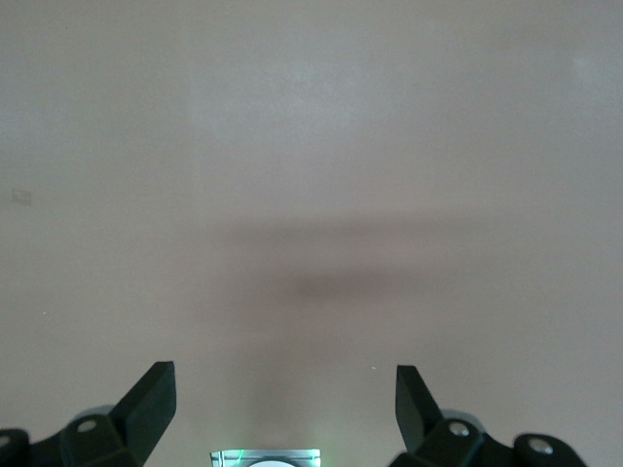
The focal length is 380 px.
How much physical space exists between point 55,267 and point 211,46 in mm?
424

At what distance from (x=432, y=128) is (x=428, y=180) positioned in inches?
2.93

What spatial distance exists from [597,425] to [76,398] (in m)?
0.90

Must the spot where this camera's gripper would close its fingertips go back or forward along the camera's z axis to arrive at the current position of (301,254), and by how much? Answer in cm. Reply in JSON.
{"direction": "forward", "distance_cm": 42.5}

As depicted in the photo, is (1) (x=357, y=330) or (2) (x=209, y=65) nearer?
(2) (x=209, y=65)

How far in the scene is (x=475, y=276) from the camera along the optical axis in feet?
1.94

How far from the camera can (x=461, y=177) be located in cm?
55.9

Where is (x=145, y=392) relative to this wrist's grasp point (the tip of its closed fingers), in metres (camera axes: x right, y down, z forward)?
(-0.046, -0.007, -0.039)

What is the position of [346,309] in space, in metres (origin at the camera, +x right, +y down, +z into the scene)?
(0.052, 0.121, 0.608)

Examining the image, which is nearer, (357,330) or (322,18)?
(322,18)

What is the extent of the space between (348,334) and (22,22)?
66.1 centimetres

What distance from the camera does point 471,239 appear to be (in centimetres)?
57.9

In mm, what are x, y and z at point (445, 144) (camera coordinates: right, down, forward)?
(192, -133, 549)

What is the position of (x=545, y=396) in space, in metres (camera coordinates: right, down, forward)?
(0.394, 0.275, 0.634)

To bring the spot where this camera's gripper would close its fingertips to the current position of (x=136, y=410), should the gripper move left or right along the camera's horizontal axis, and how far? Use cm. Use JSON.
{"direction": "left", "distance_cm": 4.4}

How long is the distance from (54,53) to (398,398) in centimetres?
64.7

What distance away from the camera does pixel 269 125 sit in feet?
1.80

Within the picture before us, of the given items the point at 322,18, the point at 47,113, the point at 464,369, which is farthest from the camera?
the point at 464,369

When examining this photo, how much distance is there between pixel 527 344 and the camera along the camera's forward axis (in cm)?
61.5

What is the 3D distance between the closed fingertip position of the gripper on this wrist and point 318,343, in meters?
0.47

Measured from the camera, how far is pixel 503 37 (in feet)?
1.70

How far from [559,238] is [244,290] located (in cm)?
49.6

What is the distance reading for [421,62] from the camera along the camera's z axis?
20.71 inches

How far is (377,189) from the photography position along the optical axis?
0.56m

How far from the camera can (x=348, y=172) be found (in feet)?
1.84

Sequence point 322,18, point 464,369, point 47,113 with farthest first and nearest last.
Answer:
1. point 464,369
2. point 47,113
3. point 322,18

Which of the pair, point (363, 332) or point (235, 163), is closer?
point (235, 163)
